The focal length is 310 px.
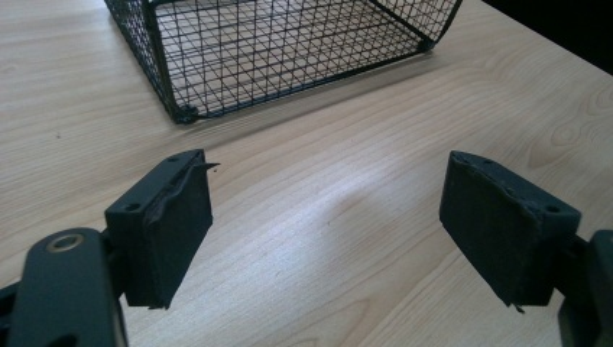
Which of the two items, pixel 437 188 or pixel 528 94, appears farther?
pixel 528 94

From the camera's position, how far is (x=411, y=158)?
0.881 feet

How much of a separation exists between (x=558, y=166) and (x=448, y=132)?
0.107 meters

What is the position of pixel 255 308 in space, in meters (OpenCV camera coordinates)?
(-0.029, 0.076, 0.176)

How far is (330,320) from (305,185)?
9.4cm

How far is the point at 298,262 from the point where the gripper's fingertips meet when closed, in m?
0.108

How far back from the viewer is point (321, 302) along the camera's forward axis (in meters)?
0.184

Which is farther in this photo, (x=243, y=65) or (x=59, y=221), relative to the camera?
(x=243, y=65)

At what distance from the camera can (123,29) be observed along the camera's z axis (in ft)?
0.960

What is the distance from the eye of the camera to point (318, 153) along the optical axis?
0.832ft

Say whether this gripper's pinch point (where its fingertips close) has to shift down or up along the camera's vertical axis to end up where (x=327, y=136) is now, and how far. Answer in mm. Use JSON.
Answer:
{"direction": "up", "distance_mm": 27}

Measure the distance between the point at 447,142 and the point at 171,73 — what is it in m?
0.260

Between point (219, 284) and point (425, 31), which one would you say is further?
point (425, 31)

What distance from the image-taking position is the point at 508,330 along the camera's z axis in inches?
7.52

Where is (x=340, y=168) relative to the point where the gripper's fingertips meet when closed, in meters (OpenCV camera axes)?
(0.022, 0.000, 0.141)

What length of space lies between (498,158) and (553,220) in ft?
0.824

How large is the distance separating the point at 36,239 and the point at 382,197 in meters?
0.222

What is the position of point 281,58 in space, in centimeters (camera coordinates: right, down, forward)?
(-2.6, -11.9, 32.2)

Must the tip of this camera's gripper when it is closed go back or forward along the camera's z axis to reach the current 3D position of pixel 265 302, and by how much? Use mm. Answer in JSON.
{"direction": "forward", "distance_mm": 71}

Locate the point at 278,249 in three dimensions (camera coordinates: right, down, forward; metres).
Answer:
(-0.018, 0.048, 0.200)

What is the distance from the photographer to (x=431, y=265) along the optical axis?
21.0cm

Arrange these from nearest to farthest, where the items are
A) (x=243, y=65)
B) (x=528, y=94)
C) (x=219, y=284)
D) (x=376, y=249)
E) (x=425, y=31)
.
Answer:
1. (x=219, y=284)
2. (x=376, y=249)
3. (x=243, y=65)
4. (x=528, y=94)
5. (x=425, y=31)

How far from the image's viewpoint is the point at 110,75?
0.269 m

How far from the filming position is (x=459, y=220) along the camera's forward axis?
0.319 ft

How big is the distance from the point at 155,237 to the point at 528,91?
0.431 meters

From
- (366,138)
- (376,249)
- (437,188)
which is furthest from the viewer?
(366,138)

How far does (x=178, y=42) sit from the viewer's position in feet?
1.017
